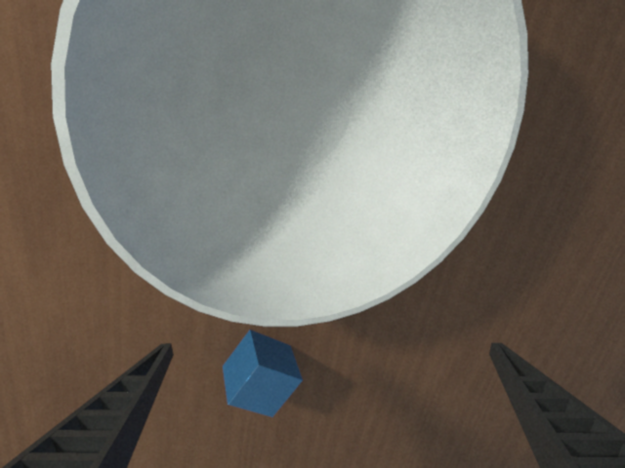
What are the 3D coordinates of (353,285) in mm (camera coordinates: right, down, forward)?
(18, 23, 185)

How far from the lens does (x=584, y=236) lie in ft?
0.93

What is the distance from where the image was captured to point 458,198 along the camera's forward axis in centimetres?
18.0

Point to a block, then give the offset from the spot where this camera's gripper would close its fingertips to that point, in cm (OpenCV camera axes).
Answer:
[261, 374], offset (-3.2, 3.4, 7.4)

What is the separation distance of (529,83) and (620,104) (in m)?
0.07

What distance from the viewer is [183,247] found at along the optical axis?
167 mm

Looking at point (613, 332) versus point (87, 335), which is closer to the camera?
point (87, 335)

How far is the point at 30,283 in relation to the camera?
191 millimetres

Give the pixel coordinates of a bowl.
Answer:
(286, 141)

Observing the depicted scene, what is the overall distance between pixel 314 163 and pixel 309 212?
24 millimetres

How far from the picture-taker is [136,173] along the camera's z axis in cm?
15.5

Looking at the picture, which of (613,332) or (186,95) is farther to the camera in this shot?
(613,332)

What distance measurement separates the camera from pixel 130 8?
0.13 meters

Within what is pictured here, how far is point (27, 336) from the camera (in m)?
0.20

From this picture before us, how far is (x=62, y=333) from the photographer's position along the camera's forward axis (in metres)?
0.21

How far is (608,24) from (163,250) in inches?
9.67

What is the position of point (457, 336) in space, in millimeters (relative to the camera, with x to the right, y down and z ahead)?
(101, 72, 291)

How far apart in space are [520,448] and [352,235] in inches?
12.68

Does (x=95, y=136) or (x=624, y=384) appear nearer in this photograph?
(x=95, y=136)
